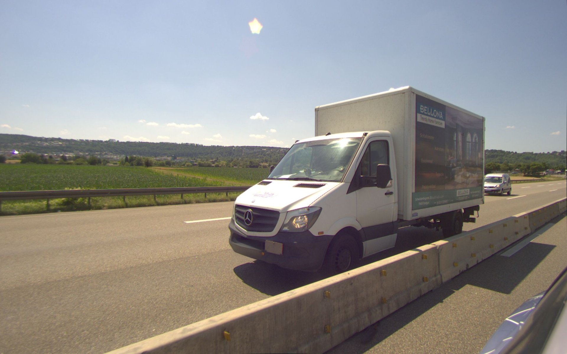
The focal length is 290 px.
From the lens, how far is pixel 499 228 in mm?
5930

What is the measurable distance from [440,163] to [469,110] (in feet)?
6.80

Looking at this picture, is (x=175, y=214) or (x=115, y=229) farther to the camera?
(x=175, y=214)

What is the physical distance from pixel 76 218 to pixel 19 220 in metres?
1.47

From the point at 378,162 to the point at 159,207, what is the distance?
10080mm

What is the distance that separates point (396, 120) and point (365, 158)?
1.46 metres

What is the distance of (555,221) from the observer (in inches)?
381

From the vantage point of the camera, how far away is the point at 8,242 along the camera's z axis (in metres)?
6.30

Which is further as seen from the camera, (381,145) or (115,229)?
(115,229)

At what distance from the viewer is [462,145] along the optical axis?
6.54m

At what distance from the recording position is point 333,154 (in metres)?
6.30

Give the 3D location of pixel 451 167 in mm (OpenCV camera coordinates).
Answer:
(3606, -132, 6148)

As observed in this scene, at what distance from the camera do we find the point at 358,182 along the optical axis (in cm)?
435

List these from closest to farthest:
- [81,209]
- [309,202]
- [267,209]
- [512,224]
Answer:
[309,202] → [267,209] → [512,224] → [81,209]

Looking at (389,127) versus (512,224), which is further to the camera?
(512,224)

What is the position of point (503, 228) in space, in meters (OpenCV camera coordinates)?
(4.67, 1.10, 6.13)

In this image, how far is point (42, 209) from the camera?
35.1 ft

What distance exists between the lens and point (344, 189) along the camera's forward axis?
13.7ft

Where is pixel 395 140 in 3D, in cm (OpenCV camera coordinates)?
(204, -56, 514)

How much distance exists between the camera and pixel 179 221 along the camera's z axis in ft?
30.0

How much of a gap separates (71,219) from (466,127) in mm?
11434

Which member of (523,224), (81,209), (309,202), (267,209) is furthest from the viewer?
(81,209)

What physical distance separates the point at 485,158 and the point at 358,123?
4.04m
